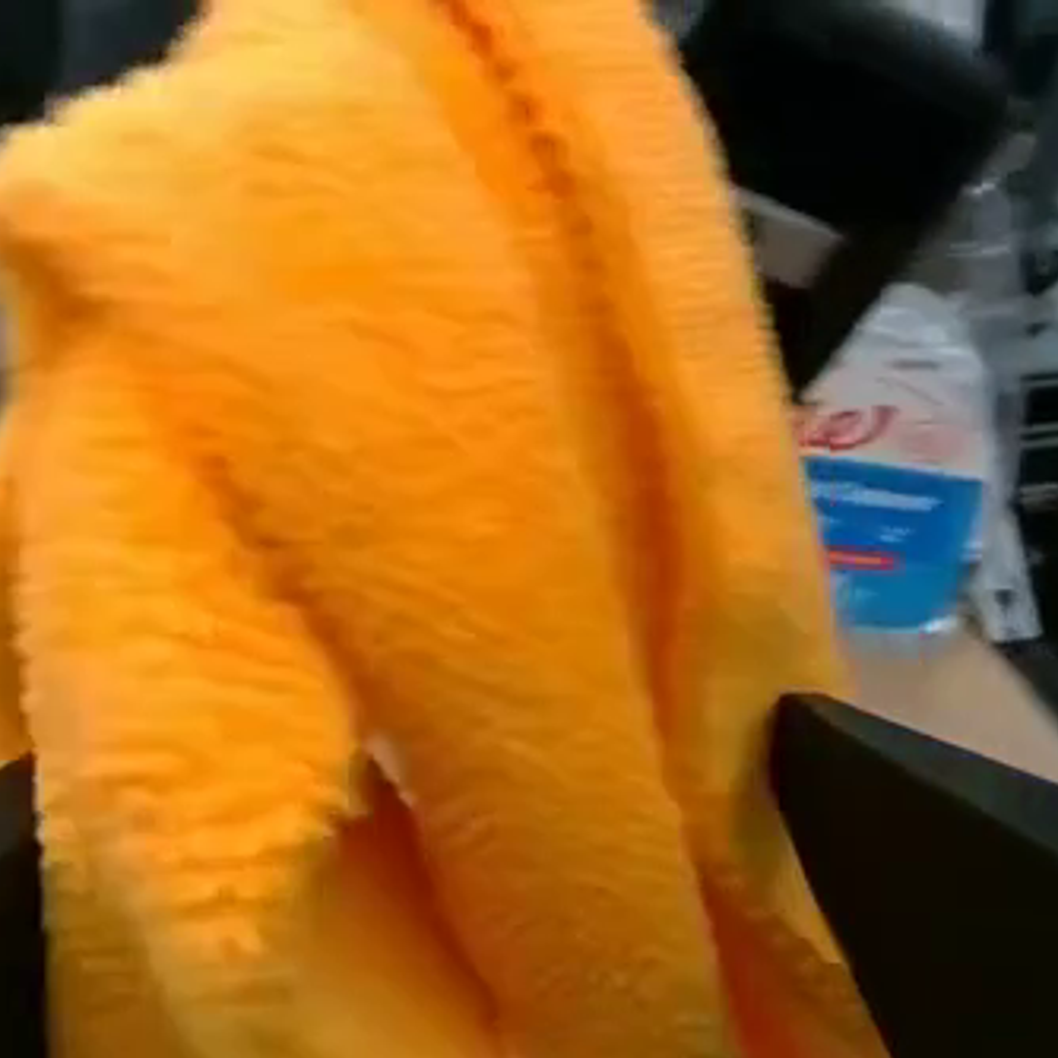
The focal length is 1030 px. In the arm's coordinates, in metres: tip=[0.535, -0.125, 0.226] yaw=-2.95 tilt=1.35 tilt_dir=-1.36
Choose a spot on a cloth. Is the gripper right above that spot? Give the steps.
Cloth: pixel (407, 571)
Going straight down, the gripper lands at: (477, 760)
Gap right in the image ≈ -0.004 m
Gap up in the image ≈ -0.017 m, ignoring height (the point only appears above the landing spot because of the viewpoint)
Image right, in the arm's axes = (cos(yaw), sin(yaw)) = (cos(-2.95), sin(-2.95)) = (-0.982, -0.190)
Image up, in the arm's axes = (-sin(yaw), cos(yaw)) = (0.190, -0.982)
Move = gap right × image right + gap up × image up = -0.004 × (-0.982, -0.190) + (-0.017) × (0.190, -0.982) = (0.001, 0.017) m
Goal = tip + move = (0.535, -0.125) + (0.001, 0.017) = (0.536, -0.108) m
Distance to move = √(0.001² + 0.017²) = 0.017 m
Lined up (within 0.02 m)? 0.017 < 0.02, so yes
